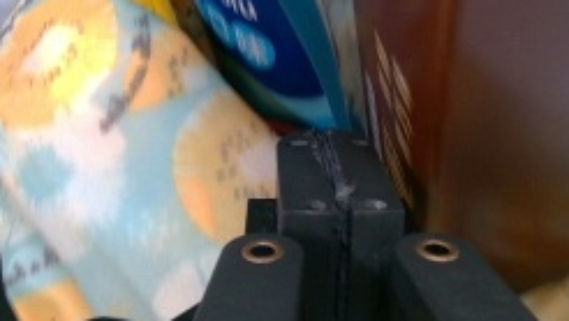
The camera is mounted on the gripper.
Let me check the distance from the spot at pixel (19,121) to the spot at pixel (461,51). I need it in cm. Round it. Straight line: 12 cm.
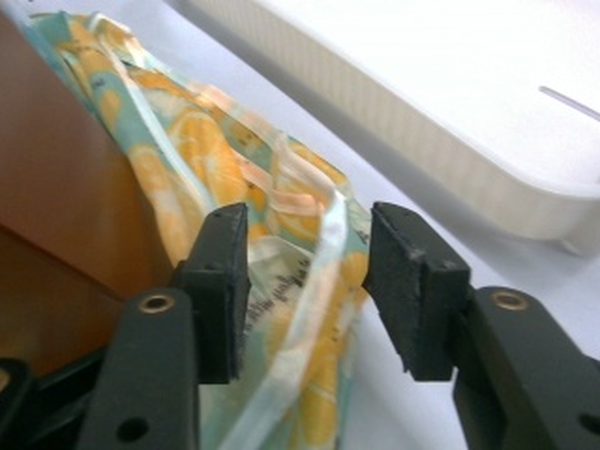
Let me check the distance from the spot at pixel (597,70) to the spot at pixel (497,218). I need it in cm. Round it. Straight line: 10 cm.
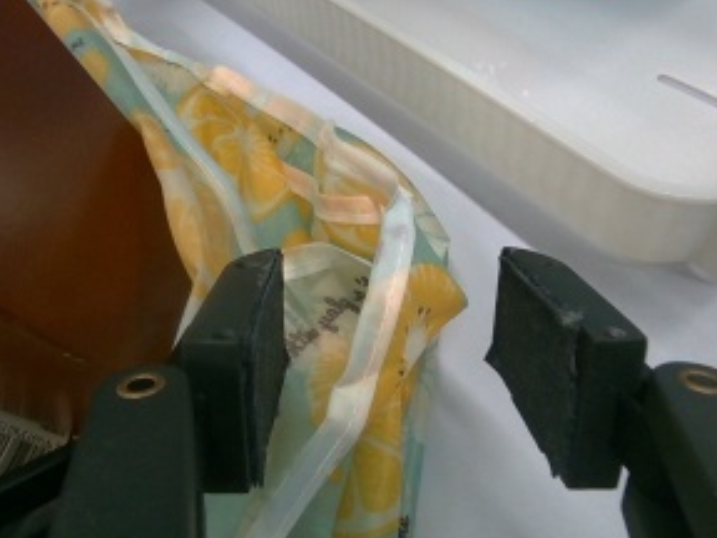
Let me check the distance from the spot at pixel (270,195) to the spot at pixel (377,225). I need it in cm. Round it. Straight line: 4 cm.
